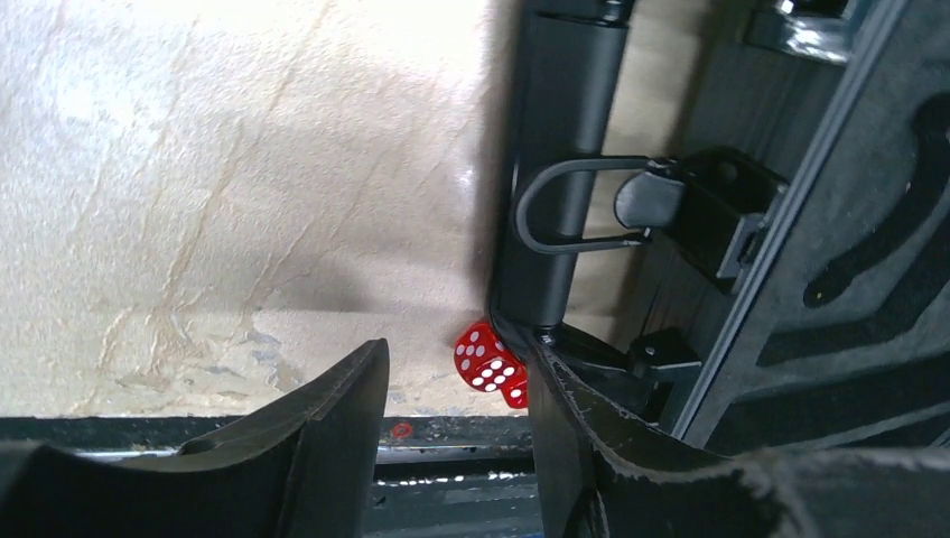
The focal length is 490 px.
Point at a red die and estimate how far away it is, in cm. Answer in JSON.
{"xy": [490, 369], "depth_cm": 17.8}
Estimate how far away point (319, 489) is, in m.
0.08
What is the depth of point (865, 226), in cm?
16.0
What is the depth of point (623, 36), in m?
0.11
